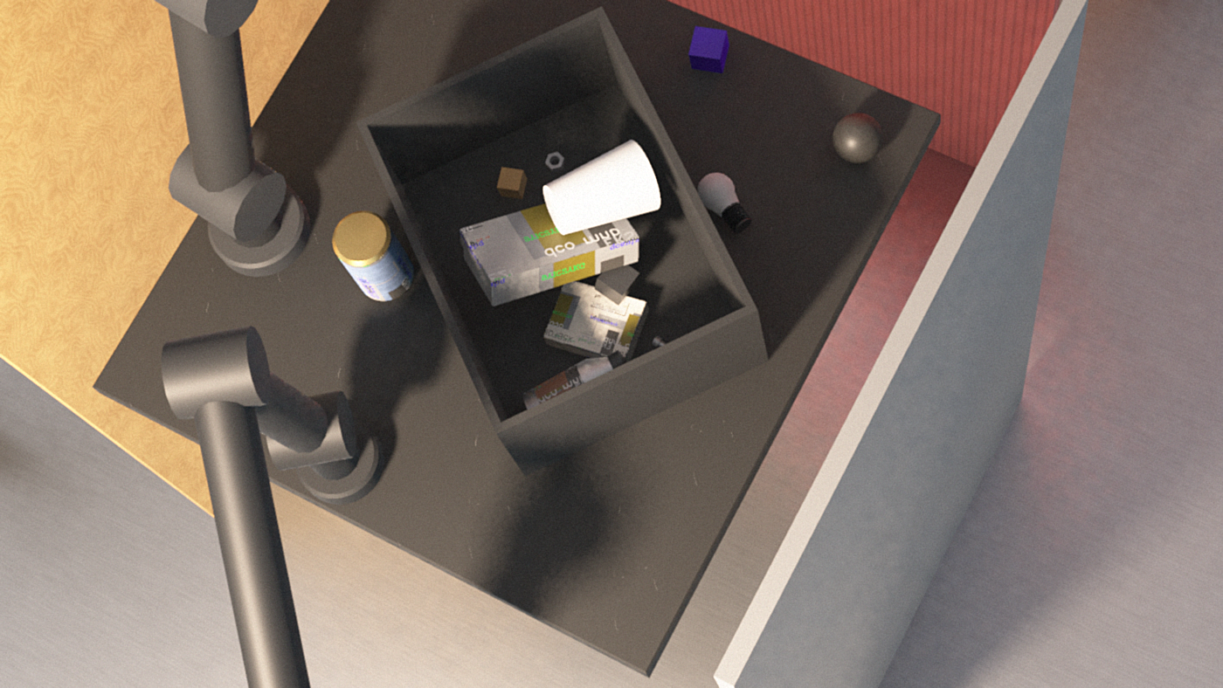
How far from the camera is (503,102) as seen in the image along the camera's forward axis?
2.36 metres

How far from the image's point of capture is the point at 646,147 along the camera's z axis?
240.1 cm

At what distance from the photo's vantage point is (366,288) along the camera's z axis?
2.35 m

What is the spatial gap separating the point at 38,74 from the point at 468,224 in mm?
512

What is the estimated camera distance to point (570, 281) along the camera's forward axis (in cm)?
226.4

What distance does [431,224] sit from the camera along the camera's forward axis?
2407 mm

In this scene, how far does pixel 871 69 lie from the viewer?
3194 millimetres

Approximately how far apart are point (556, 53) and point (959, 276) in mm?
571

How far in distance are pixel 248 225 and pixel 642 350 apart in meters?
0.46

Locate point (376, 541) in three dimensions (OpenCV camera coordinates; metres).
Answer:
(-0.372, 0.314, 3.273)

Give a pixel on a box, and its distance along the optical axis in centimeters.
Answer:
[595,322], 231.0 centimeters

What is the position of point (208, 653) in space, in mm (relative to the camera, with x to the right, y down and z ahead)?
(-636, 488, 3252)

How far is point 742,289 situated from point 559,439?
26.5 centimetres

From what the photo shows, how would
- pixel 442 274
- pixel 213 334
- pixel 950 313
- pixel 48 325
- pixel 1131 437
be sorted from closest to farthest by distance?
pixel 213 334 < pixel 950 313 < pixel 442 274 < pixel 48 325 < pixel 1131 437

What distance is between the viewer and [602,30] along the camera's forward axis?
2298mm

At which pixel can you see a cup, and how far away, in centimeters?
(604, 190), 222.7 centimeters

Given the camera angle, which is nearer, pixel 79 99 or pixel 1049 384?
pixel 79 99

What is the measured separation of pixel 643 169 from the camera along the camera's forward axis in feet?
7.32

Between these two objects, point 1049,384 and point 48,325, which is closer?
point 48,325
